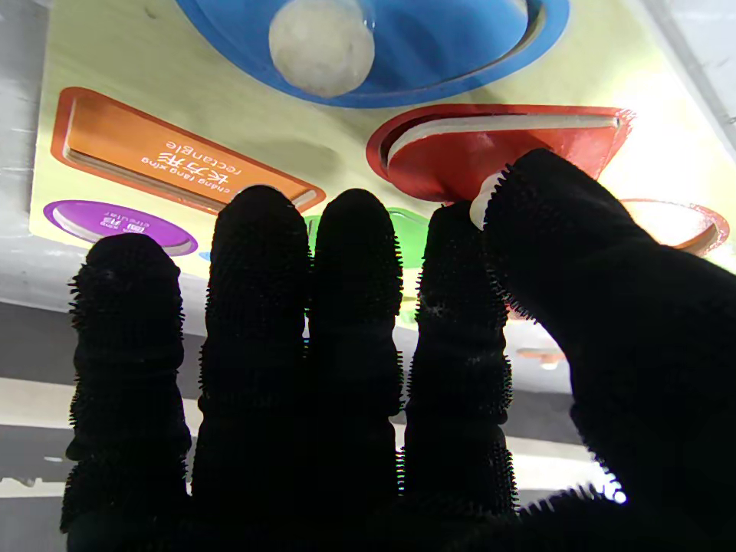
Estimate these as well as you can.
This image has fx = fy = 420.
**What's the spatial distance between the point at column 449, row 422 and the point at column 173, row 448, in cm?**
approx. 6.6 cm

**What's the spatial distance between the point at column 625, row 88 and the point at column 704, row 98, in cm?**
approx. 1.5 cm

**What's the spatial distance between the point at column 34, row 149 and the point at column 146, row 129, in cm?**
approx. 4.1 cm

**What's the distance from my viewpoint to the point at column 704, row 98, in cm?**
approx. 7.9 cm

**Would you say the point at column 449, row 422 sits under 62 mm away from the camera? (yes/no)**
no

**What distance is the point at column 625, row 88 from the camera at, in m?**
approx. 0.076 m

